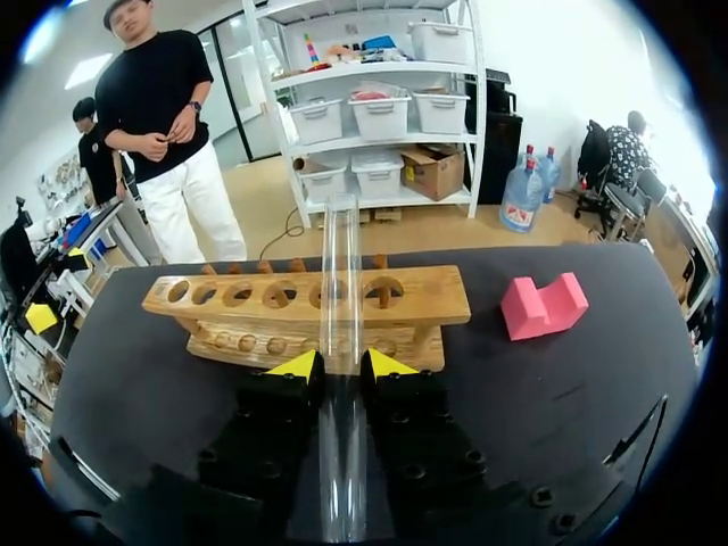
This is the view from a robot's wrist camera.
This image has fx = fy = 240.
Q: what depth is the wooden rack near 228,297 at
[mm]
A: 142 millimetres
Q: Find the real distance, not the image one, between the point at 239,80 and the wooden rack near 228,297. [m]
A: 3.415 metres
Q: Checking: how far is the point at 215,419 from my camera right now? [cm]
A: 15.3 centimetres
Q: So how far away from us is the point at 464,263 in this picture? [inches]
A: 9.5 inches
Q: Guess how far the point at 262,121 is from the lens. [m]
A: 2.708 metres
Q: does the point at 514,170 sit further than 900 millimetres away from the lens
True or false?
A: true
